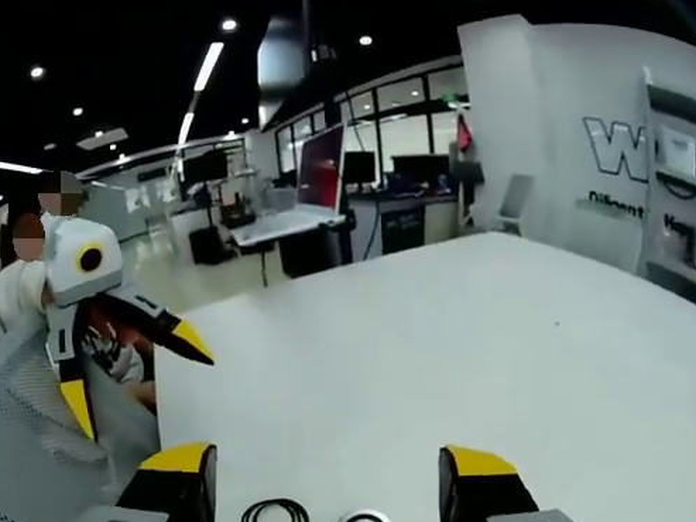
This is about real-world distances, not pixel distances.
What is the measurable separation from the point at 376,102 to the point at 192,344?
4.164 m

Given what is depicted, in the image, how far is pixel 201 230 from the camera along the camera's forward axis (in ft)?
10.748

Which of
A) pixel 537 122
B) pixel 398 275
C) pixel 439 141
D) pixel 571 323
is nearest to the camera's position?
pixel 571 323

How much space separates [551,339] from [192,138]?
5.425 m

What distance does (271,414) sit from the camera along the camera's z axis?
0.920ft

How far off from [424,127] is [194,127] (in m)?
3.673

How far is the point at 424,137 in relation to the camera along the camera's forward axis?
10.665 feet

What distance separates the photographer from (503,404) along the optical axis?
0.272 meters

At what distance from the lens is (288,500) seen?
0.180 metres

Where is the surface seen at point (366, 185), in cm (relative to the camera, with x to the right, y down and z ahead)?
(17.7, -71.6, 276.7)

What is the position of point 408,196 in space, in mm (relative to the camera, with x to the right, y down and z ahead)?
(449, -481, 2154)

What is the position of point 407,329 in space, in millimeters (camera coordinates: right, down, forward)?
(91, 102, 440)

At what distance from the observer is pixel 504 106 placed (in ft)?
6.359

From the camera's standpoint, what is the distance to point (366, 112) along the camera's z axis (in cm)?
392.1

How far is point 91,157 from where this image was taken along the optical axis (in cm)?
339.8

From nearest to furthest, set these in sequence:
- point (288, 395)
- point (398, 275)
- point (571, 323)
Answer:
point (288, 395), point (571, 323), point (398, 275)

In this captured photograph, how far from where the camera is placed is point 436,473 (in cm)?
20.2

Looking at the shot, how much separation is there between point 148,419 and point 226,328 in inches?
8.75

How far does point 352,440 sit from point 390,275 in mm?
445

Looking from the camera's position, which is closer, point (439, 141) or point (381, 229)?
point (381, 229)

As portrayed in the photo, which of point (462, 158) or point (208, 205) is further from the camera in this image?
point (208, 205)

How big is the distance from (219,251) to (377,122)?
2.691 m

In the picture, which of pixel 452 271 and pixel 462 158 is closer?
pixel 452 271
